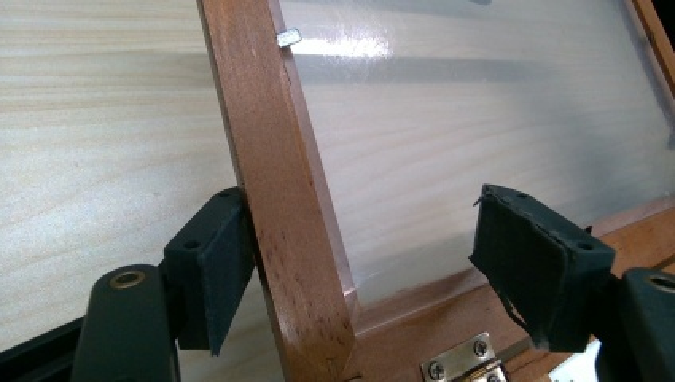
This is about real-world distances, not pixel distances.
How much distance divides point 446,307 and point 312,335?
37mm

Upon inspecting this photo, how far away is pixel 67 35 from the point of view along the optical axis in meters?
0.147

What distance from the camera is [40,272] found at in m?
0.107

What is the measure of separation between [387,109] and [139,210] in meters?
0.135

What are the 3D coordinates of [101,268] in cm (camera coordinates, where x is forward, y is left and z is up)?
(11.3, 7.8, -2.5)

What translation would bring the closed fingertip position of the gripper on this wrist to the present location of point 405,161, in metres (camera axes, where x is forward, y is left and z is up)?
(0.069, -0.026, 0.023)

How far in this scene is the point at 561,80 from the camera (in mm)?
290

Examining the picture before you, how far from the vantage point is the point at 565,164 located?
23.5cm

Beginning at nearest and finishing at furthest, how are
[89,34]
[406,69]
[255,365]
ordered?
[255,365]
[89,34]
[406,69]

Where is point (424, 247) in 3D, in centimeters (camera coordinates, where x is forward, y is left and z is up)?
(16.2, -4.1, -2.6)

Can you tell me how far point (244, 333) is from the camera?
0.120 m

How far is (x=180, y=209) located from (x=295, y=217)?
0.227 feet

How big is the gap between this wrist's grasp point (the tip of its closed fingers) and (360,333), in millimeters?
42

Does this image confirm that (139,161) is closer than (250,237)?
No

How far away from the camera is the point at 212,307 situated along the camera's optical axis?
0.071 meters

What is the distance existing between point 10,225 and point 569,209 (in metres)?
0.271

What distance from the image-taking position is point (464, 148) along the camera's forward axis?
20.5 centimetres

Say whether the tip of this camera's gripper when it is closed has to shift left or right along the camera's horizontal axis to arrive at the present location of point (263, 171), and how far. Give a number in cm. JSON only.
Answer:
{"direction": "left", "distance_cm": 2.8}

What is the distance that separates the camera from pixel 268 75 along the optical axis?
0.299 feet

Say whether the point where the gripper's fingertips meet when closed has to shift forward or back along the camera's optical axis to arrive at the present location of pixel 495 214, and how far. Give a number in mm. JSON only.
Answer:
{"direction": "back", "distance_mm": 25}

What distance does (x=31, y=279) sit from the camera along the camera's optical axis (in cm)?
10.6

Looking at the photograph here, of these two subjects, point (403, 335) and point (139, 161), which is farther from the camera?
point (139, 161)

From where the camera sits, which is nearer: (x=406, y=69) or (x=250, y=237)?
(x=250, y=237)

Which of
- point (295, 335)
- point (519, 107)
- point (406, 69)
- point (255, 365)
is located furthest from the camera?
point (519, 107)

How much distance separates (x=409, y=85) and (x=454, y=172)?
0.062 metres

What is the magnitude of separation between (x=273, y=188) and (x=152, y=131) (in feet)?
0.285

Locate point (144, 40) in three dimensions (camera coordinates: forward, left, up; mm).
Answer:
(160, 90, 70)
